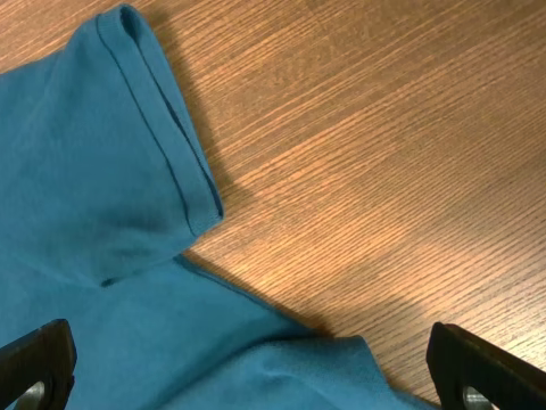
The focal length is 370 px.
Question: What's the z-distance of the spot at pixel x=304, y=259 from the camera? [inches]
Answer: roughly 9.4 inches

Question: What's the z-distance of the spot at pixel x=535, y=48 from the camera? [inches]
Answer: roughly 9.4 inches

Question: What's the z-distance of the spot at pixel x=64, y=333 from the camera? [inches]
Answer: roughly 3.5 inches

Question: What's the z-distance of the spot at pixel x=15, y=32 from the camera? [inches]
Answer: roughly 10.0 inches

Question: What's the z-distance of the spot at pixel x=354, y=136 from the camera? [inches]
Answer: roughly 9.5 inches

